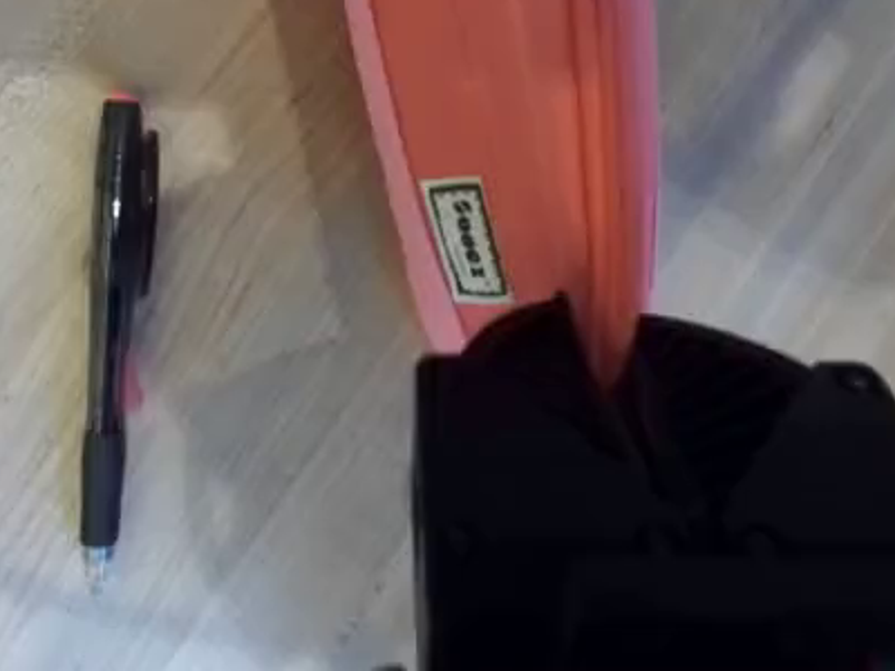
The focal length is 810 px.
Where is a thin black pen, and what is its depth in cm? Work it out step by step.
Location: (115, 347)
Edge pixels: (108, 560), (131, 98)
Span in pixels = sqrt((131 - 108)^2 + (560 - 98)^2) = 463 px
True span: about 13.5 cm
Depth = focal length * true span / span in pixels = 810 * 13.5 / 463 = 23.6 cm
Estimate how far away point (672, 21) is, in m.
0.27
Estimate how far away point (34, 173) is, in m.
0.23
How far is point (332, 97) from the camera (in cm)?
24.5
